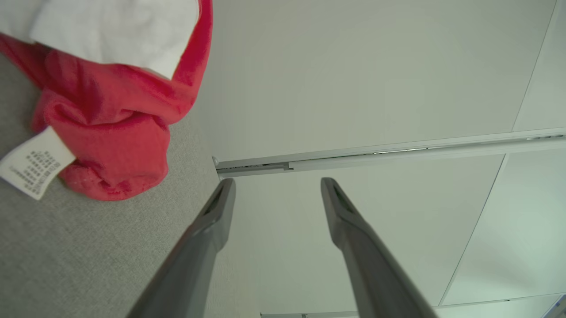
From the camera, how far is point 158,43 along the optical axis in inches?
4.94

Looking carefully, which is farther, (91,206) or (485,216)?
(485,216)

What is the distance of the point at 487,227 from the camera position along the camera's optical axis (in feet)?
2.845

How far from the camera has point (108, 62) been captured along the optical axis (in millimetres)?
109

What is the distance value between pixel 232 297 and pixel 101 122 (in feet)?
1.253

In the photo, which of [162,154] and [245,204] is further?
[245,204]

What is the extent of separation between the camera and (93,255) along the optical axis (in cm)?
14.2

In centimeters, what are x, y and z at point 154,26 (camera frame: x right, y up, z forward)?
(-7.4, 7.5, 12.4)

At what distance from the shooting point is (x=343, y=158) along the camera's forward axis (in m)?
0.748

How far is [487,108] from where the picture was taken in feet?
2.090

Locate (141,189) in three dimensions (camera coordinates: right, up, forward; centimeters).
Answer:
(-11.2, -2.8, 17.4)

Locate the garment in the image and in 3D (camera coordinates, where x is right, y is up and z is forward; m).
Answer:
(111, 114), at (-0.098, 0.023, 0.123)

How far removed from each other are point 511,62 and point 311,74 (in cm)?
55.9

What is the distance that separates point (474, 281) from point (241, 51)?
1477 mm

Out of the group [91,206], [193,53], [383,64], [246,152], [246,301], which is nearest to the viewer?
[91,206]

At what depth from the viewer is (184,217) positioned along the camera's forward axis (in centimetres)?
25.9

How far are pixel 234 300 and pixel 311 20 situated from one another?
666mm

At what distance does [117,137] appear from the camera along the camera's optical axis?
138 mm
